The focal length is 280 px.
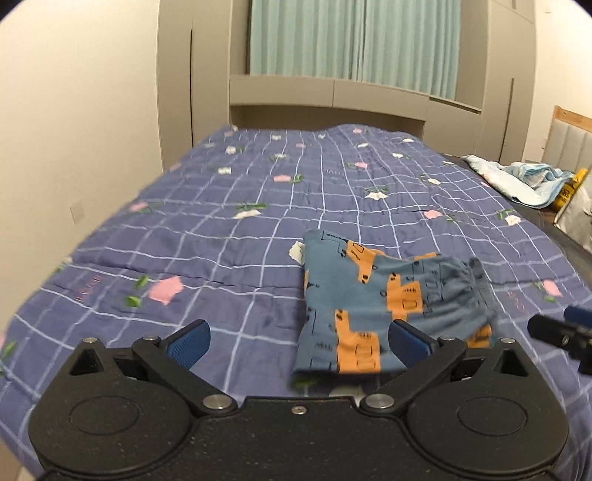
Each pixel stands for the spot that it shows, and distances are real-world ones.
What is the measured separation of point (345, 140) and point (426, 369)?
1.172 m

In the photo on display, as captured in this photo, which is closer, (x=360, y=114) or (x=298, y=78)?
(x=298, y=78)

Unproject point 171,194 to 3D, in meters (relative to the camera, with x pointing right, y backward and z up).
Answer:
(-0.289, -0.567, 0.139)

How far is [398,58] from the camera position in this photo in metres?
1.767

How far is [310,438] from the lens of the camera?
4.9 cm

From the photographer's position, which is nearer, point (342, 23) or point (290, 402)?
point (290, 402)

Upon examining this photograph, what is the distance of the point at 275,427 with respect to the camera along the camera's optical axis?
5.2cm

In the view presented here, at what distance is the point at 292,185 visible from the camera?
62.8 cm

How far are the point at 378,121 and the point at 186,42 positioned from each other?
4.920 ft

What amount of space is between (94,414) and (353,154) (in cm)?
101.0

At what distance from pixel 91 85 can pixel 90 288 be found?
1.363 m

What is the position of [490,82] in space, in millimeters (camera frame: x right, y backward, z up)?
(1455, -1415, 1318)

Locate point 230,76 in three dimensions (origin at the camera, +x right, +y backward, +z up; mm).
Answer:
(-467, -1552, 1211)

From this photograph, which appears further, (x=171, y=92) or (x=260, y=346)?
(x=171, y=92)

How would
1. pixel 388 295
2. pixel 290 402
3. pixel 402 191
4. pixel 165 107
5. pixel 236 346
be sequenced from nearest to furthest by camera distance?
1. pixel 290 402
2. pixel 236 346
3. pixel 388 295
4. pixel 402 191
5. pixel 165 107

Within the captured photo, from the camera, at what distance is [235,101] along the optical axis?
64.86 inches

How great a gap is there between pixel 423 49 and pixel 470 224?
2.187 metres

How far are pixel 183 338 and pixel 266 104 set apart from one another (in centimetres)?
190.8

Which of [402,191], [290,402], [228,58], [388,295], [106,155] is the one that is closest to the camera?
[290,402]

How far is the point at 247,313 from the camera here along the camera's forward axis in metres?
0.297

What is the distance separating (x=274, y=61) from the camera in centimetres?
185.7

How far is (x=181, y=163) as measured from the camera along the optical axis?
832 millimetres

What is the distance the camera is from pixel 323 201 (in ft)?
1.861
